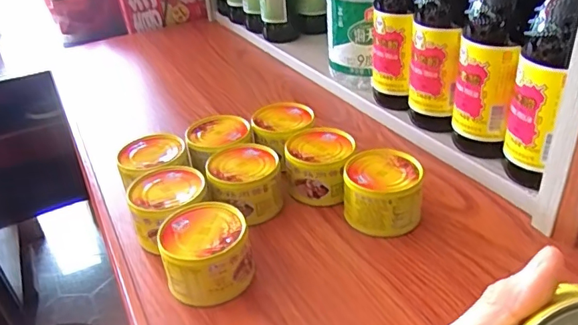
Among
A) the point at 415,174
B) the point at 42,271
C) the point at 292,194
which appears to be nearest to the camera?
the point at 415,174

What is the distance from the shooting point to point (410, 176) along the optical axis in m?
0.440

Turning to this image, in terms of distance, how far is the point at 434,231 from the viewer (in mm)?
447

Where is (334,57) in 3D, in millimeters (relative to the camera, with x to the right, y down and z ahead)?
(64, -150, 690)

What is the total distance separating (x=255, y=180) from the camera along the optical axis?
0.447 m

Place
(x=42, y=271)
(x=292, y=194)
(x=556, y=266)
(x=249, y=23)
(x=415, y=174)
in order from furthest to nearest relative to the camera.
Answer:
(x=42, y=271), (x=249, y=23), (x=292, y=194), (x=415, y=174), (x=556, y=266)

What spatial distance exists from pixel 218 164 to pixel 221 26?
72.9 centimetres

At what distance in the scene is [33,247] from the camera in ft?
6.130

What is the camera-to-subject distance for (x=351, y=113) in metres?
0.663

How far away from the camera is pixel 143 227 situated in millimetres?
432

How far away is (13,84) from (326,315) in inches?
43.44

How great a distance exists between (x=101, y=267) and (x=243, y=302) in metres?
1.654

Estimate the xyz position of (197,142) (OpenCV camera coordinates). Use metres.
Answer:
(-0.100, -0.022, 0.530)

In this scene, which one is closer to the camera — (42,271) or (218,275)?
(218,275)

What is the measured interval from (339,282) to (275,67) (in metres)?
0.547

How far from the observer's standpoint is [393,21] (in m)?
0.555

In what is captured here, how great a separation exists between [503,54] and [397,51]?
0.152m

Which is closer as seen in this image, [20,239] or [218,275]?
[218,275]

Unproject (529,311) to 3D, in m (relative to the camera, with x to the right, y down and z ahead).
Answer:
(0.091, 0.056, 0.184)

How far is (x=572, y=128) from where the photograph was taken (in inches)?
14.74

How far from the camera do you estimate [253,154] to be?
1.609ft

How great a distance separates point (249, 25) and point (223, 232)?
2.324 ft
